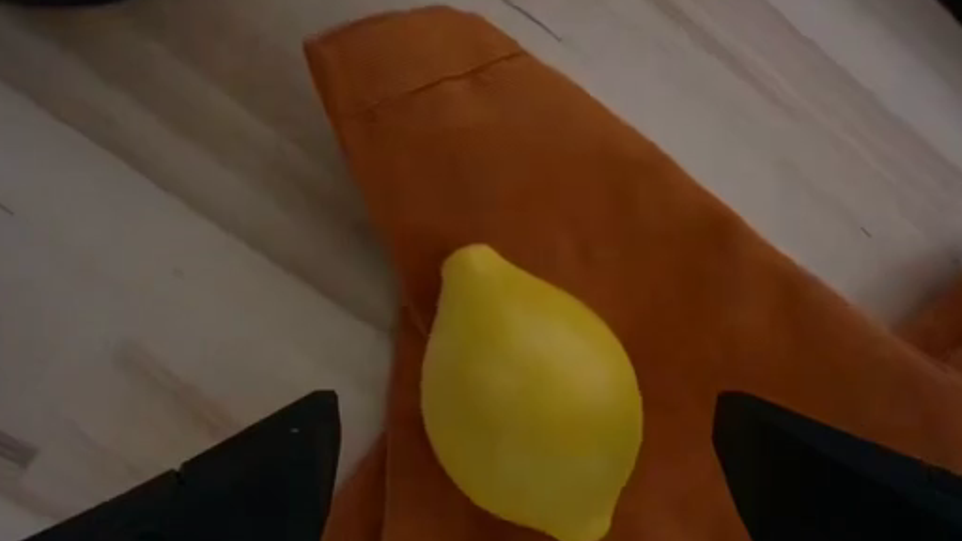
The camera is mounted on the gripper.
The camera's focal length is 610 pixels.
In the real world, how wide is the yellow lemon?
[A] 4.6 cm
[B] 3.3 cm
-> A
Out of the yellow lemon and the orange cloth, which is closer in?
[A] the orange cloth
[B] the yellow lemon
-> B
